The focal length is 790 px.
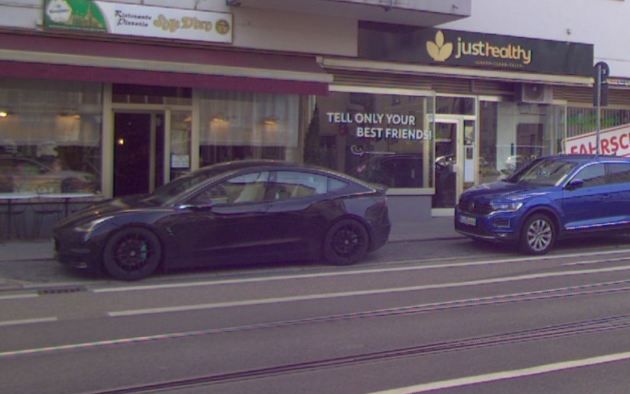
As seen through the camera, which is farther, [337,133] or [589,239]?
[337,133]

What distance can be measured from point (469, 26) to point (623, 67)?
4.45 meters

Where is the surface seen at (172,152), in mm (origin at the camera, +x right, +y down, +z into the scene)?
(-2467, -784, 14890)

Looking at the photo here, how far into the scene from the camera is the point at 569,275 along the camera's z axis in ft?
29.9

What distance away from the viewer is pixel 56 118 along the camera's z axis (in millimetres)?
14594

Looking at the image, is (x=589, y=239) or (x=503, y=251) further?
(x=589, y=239)

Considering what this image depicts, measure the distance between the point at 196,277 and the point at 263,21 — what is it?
20.7 ft

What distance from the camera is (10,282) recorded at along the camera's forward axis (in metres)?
10.2

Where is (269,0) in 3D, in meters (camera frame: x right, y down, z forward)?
(-0.78, -3.43, 14.58)

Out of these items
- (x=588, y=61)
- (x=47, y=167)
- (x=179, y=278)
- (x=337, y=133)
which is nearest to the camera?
(x=179, y=278)

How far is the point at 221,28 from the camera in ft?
47.8

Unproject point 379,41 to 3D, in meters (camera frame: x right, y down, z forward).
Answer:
(1.31, -2.98, 15.72)

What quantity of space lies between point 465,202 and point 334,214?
8.54 feet

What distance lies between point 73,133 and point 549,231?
835 cm

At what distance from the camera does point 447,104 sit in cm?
2120

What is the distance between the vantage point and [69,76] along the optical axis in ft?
48.0

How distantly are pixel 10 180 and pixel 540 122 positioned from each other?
12.0m

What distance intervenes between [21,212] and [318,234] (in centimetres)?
554

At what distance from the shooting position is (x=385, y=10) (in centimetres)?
1513

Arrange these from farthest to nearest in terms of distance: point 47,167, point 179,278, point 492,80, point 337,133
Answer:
1. point 337,133
2. point 492,80
3. point 47,167
4. point 179,278

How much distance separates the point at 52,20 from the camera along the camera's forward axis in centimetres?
1365

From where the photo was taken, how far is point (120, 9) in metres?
14.0
